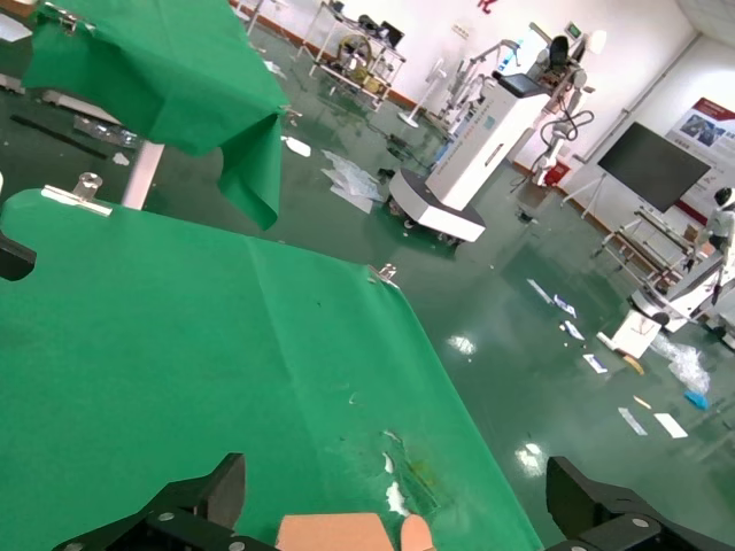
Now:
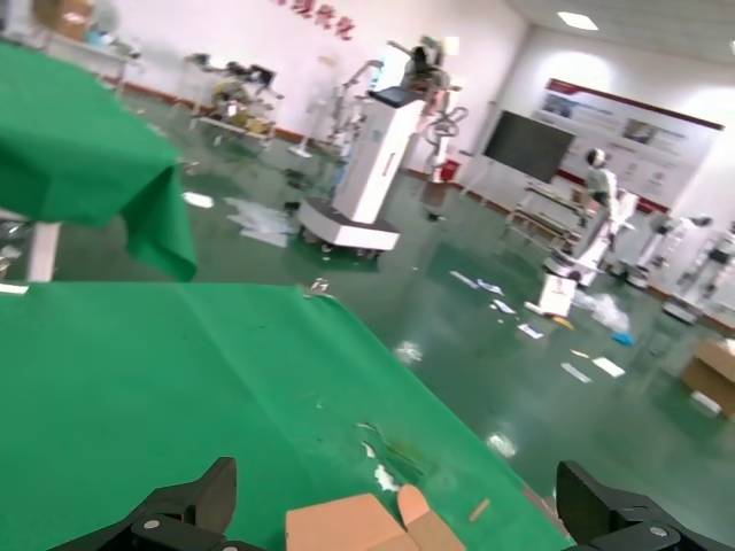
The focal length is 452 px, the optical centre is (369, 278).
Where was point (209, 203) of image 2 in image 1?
[307, 152]
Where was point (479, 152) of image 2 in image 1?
[594, 161]
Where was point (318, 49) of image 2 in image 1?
[454, 18]
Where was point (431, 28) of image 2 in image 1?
[581, 17]
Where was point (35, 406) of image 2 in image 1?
[86, 332]
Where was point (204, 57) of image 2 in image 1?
[339, 6]
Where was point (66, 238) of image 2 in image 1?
[167, 158]
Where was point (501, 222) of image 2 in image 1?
[597, 240]
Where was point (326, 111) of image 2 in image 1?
[445, 84]
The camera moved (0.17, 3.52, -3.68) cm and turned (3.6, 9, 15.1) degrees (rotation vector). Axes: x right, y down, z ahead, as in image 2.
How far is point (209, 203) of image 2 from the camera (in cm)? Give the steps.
In image 1: (307, 152)
Lens distortion: small
With the camera's turn undone = (307, 152) rotated by (-3.6, -9, -15.1) degrees = (206, 208)
Parallax in y = 208 - 203 = 5 px, too small to triangulate
Estimated depth ≈ 316.6 cm
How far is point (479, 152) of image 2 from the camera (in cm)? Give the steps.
In image 1: (594, 161)
Lens distortion: small
With the camera's turn undone = (594, 161) rotated by (-3.6, -9, -15.1) degrees = (478, 155)
Parallax in y = 155 - 152 = 3 px, too small to triangulate
Estimated depth ≈ 762.3 cm
